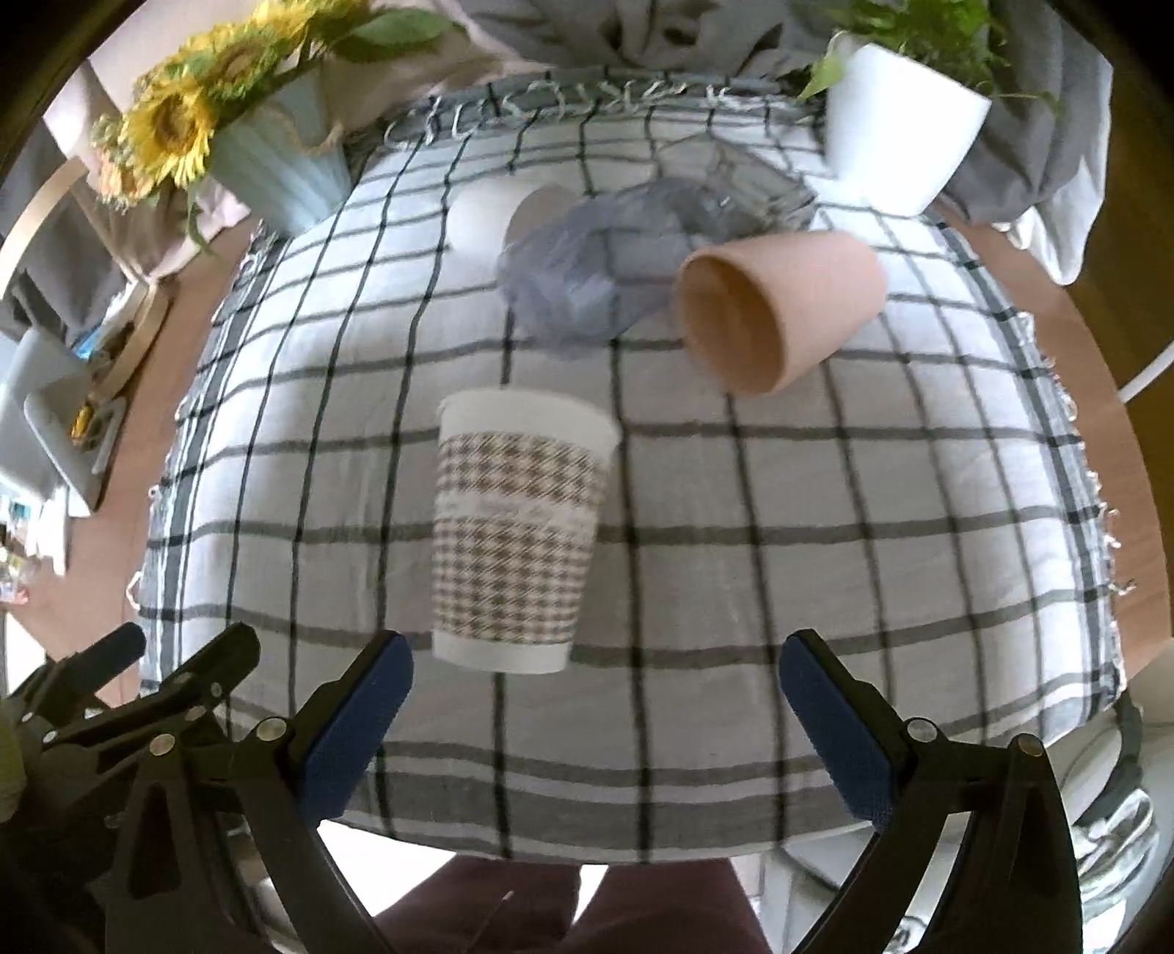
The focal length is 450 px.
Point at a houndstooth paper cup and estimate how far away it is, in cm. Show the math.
Position in the image: (518, 533)
Endpoints: (514, 674), (530, 390)
Size in pixels = sqrt((530 - 514)^2 + (674 - 390)^2) = 284 px
Physical size: about 9.6 cm
Distance from the camera = focal length * physical size / size in pixels = 450 * 9.6 / 284 = 15.2 cm
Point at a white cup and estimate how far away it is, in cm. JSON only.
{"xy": [500, 217], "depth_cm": 19.6}
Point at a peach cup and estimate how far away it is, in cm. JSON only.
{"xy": [778, 312], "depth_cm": 15.3}
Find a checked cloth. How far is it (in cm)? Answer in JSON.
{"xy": [808, 514], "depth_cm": 19.2}
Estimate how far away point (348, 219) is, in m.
0.311
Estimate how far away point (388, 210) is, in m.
0.306
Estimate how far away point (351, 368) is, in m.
0.244
